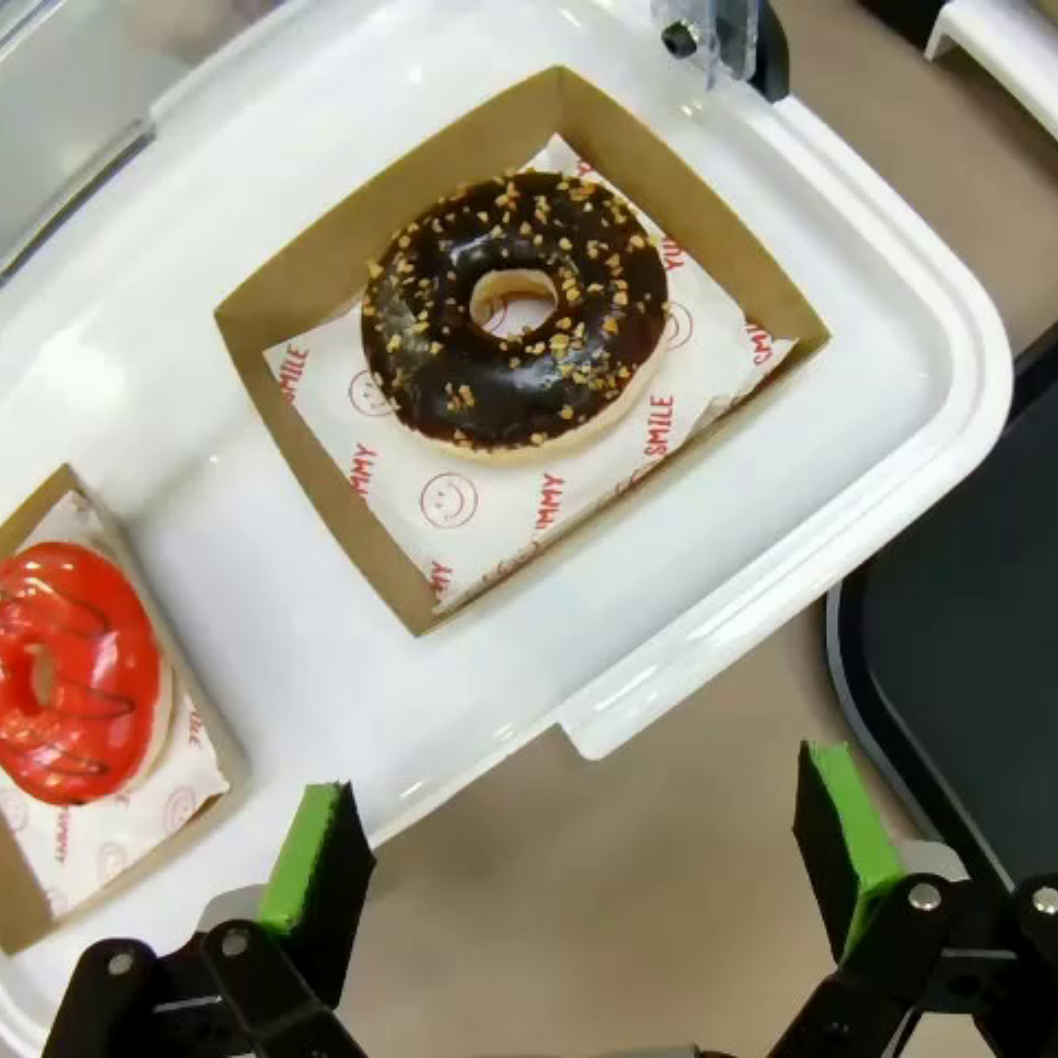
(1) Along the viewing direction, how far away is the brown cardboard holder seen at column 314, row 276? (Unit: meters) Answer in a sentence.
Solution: It's about 0.249 m away.
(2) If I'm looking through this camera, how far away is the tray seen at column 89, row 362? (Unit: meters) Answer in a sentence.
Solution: I'd say 0.282 m.
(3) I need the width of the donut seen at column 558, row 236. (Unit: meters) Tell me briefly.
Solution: 0.090 m wide.
